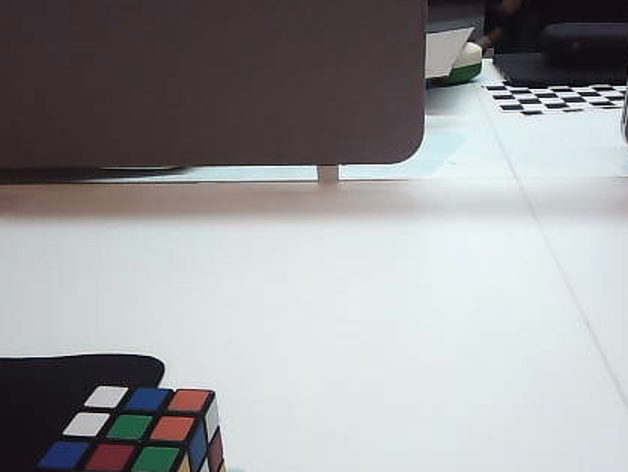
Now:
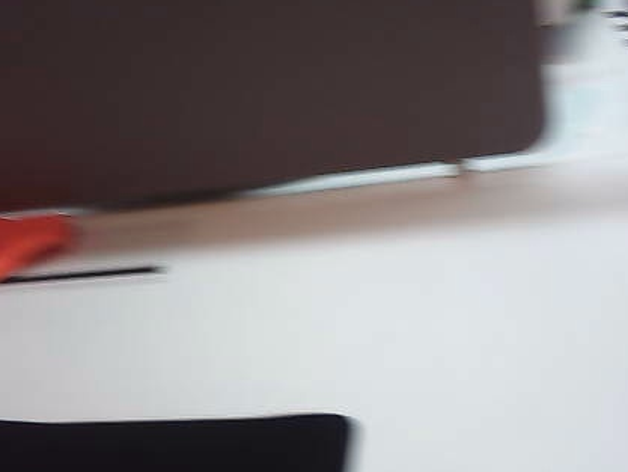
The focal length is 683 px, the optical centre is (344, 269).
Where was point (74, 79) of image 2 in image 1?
out of view
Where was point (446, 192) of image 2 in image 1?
[310, 192]
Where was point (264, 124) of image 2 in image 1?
[124, 95]
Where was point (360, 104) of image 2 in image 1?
[230, 86]
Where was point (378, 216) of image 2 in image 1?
[236, 205]
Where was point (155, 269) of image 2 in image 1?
out of view
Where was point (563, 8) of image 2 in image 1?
[449, 70]
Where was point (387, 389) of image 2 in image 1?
[211, 340]
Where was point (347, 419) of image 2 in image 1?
[156, 363]
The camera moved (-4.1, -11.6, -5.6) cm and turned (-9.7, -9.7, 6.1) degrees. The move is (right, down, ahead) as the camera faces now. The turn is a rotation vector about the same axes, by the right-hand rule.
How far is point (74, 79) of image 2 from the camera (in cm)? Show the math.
Match in image 1: out of view, so can't triangulate
Estimated depth: about 73.7 cm
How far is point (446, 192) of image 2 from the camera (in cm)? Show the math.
Match in image 1: (310, 192)
Lens distortion: small
Without the rotation = (310, 192) rotated by (9.7, 9.7, -6.1) degrees = (412, 69)
Disparity in y = 69 - 192 = -123 px
Pixels from centre = 69 - 269 = -200 px
Depth = (focal length * move down - pixels from centre * move ahead) / disparity = (683 * (-11.6) - (-200) * (-5.6)) / (-123) = (-7922.8 - 1120) / (-123) = -9042.8 / (-123) = 73.5 cm
